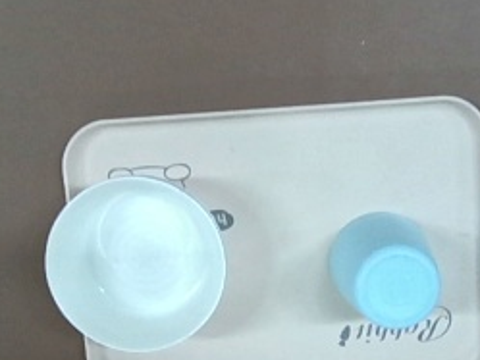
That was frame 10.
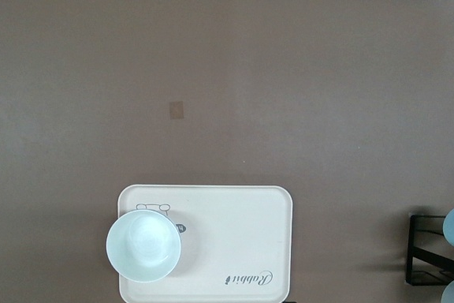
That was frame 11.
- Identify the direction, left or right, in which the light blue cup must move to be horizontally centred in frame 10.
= left
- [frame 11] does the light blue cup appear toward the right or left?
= left
